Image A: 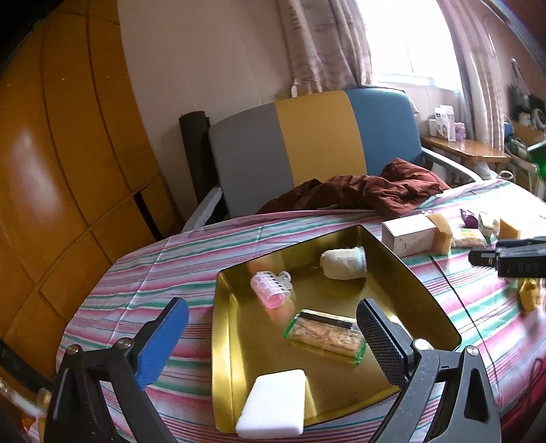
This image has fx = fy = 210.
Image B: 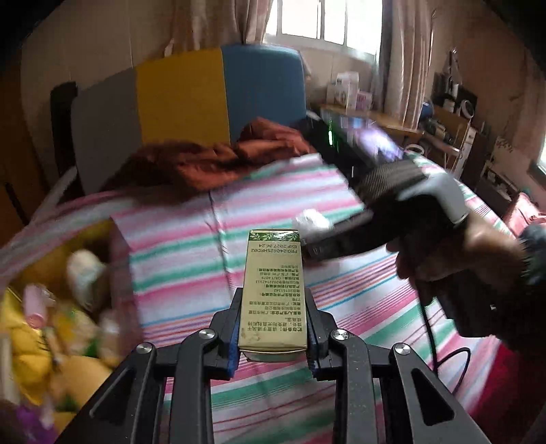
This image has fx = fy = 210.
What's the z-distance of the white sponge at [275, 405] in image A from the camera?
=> 17.1 centimetres from the camera.
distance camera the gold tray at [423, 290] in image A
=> 20.9 centimetres.
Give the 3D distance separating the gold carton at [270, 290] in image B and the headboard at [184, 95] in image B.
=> It comes to 89.9 centimetres.
